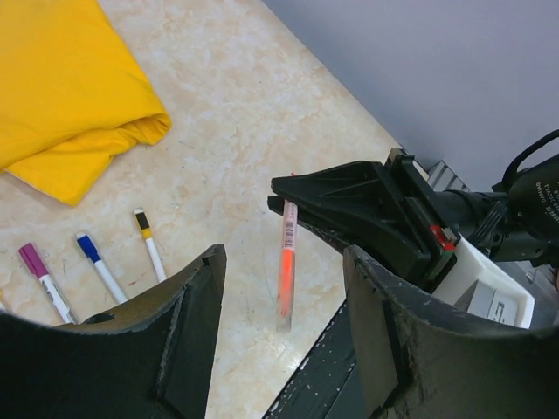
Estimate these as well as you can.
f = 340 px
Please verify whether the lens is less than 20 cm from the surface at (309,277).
Nope
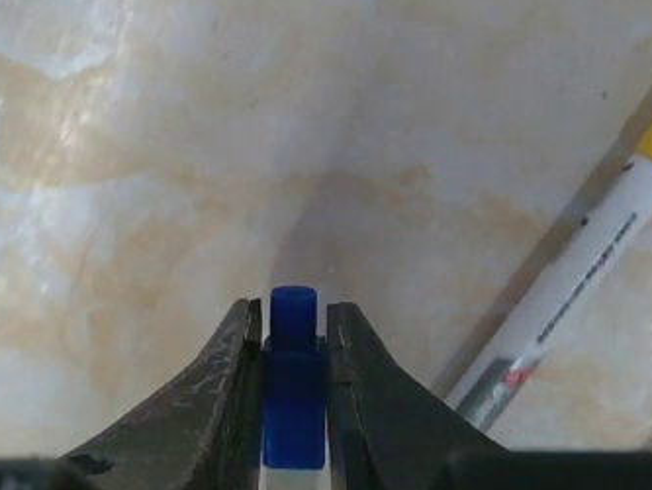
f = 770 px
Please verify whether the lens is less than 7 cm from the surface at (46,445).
Nope
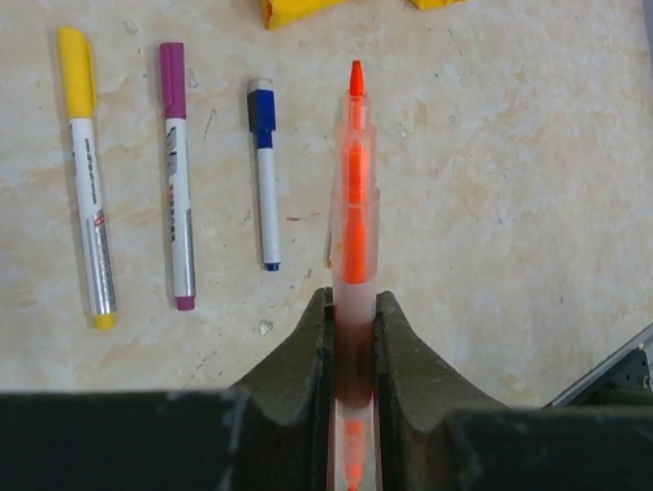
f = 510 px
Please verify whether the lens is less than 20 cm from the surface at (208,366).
Nope
